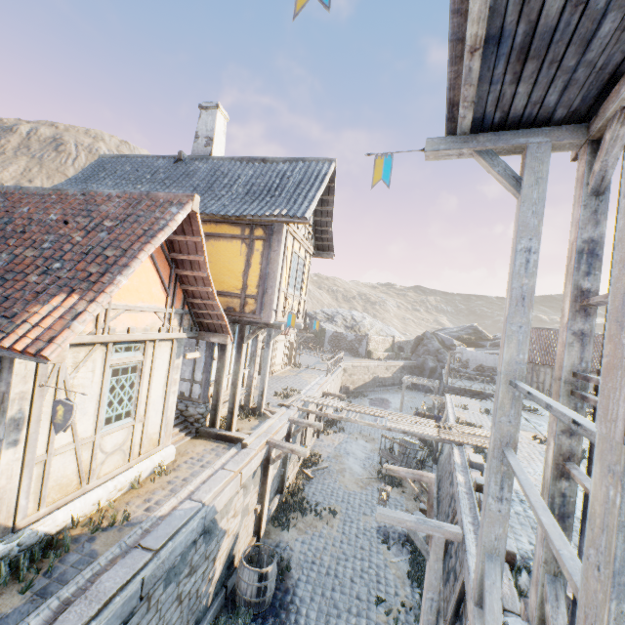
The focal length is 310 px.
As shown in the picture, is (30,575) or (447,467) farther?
(447,467)

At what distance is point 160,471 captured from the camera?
755 cm

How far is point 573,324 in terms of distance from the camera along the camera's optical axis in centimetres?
358

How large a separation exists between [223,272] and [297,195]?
3.40m

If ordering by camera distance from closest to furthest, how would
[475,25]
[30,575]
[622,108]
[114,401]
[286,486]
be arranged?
[475,25]
[622,108]
[30,575]
[114,401]
[286,486]

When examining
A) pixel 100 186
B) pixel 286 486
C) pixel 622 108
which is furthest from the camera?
pixel 286 486

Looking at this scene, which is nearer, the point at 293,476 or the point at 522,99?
the point at 522,99

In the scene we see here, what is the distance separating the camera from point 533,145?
384 centimetres

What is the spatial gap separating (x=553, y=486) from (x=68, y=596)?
6422 mm

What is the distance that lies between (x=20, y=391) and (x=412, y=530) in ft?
25.7

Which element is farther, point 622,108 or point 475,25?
point 622,108

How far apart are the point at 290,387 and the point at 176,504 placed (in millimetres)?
12316

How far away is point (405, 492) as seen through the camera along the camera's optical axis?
48.1ft

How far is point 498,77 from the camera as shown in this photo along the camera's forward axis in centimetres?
321

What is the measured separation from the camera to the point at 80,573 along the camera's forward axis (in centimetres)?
460

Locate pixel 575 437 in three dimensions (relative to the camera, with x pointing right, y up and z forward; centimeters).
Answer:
(296, -140, 351)

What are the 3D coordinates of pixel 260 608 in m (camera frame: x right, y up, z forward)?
(-1.33, -7.56, 7.97)

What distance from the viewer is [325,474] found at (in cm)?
1544

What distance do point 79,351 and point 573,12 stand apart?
7556mm

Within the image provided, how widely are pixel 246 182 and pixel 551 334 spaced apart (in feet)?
95.2

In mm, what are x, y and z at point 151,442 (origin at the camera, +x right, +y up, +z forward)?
(-3952, -3207, 7688)

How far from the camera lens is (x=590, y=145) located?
3639 millimetres

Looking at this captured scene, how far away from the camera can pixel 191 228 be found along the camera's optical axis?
21.8ft
